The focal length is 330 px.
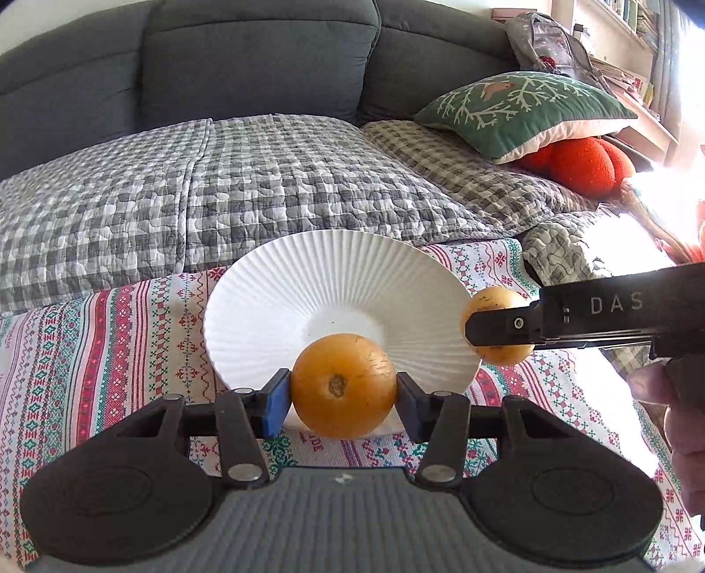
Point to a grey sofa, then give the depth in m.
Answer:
(247,57), 0.581 m

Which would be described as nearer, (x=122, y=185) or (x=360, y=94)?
(x=122, y=185)

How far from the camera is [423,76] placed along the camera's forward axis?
693 millimetres

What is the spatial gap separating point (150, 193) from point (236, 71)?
1.614 ft

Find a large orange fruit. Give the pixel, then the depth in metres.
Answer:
(344, 385), 0.131 metres

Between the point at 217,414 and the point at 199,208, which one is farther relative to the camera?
the point at 199,208

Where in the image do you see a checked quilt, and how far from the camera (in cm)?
(220,176), 36.3 cm

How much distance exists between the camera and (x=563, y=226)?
0.352m

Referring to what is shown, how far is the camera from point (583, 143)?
0.433 metres

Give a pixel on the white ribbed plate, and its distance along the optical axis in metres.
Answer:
[282, 300], 0.275 metres

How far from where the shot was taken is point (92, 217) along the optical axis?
0.283 metres

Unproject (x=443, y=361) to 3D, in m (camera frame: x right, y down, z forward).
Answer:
(0.074, 0.044, 0.230)

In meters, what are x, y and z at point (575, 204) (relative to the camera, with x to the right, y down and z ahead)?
(0.402, -0.167, 0.444)

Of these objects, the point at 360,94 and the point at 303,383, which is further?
the point at 360,94

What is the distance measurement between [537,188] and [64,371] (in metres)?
0.608

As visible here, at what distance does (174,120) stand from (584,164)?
0.873 meters

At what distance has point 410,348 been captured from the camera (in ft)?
0.835

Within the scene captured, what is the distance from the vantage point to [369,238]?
31.9 cm

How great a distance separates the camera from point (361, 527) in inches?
1.81

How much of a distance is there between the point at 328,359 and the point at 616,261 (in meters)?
0.394

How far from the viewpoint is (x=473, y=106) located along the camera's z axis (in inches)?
19.02
